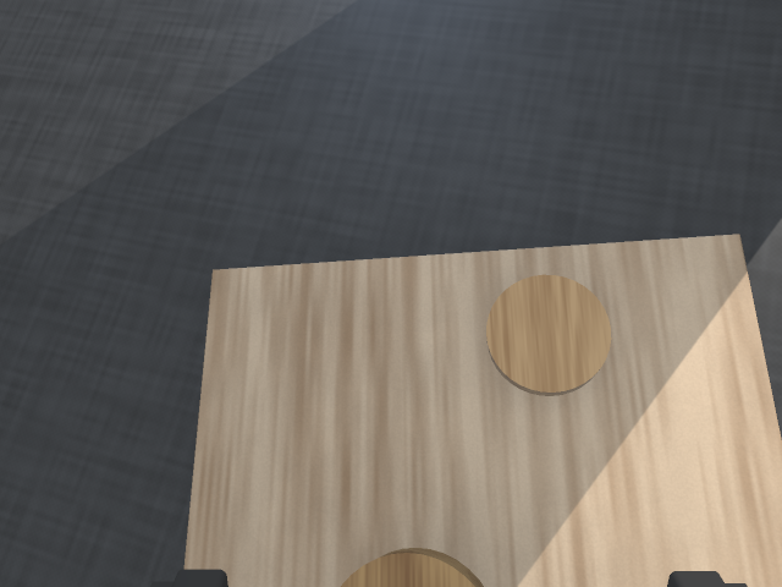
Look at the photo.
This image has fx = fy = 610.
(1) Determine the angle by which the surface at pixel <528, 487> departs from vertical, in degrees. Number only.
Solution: 90
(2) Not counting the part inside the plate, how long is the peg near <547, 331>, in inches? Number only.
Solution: 0.3
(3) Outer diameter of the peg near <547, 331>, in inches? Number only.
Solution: 1.6
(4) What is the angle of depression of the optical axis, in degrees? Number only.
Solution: 69
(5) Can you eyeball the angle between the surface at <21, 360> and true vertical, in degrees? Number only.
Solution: 90
